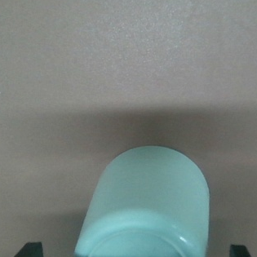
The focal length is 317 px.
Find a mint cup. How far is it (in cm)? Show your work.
Location: (146, 246)
Edge pixels: (79, 231), (207, 243)
Size in pixels = sqrt((207 - 79)^2 + (243 - 231)^2) = 129 px
True size ≈ 5.5 cm
Distance from the camera = focal length * true size / size in pixels = 317 * 5.5 / 129 = 13.5 cm
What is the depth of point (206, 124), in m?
0.199
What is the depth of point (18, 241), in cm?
21.8
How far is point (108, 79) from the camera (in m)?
0.196
